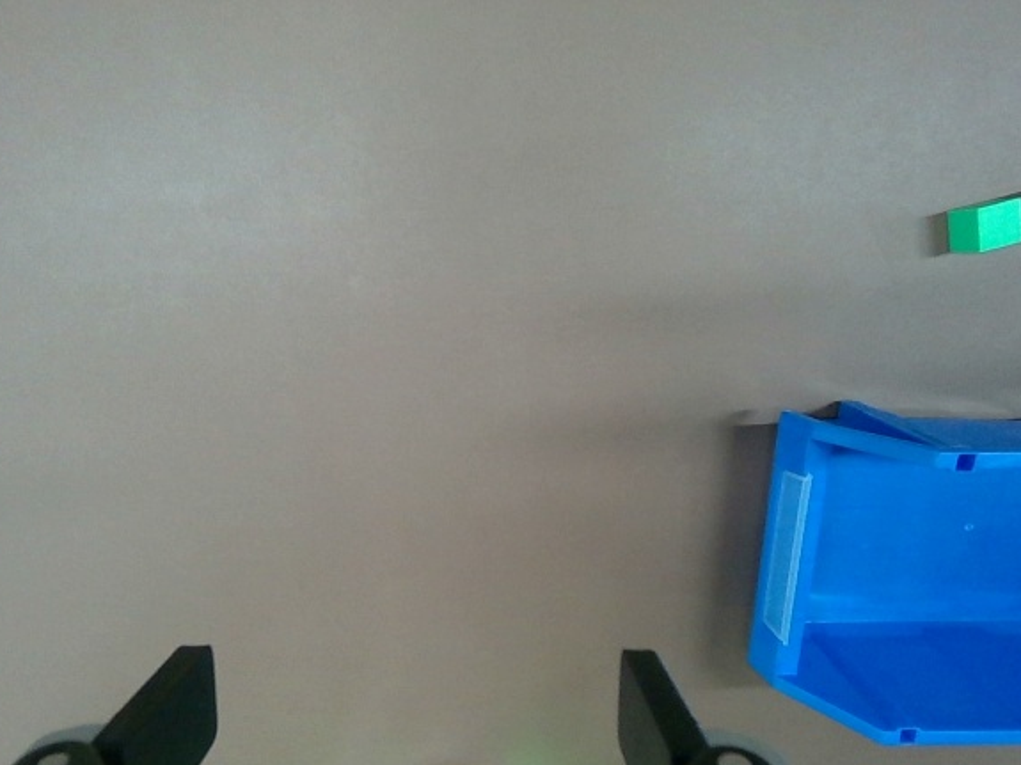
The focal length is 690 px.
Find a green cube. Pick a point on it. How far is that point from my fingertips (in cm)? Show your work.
Where the fingertips would meet: at (418, 693), depth ≈ 16.4 cm
Green cube: at (986, 226), depth ≈ 54.9 cm
Ahead = object depth − fingertip depth = 54.9 − 16.4 = 38.5 cm
Right of the fingertips ≈ 43.2 cm
Down from the fingertips ≈ -22.9 cm
Total distance = √(ahead² + right² + down²) = √(38.5² + 43.2² + (-22.9)²) = 62.2 cm
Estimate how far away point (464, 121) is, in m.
0.554
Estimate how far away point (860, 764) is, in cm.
70.0
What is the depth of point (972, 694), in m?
0.572
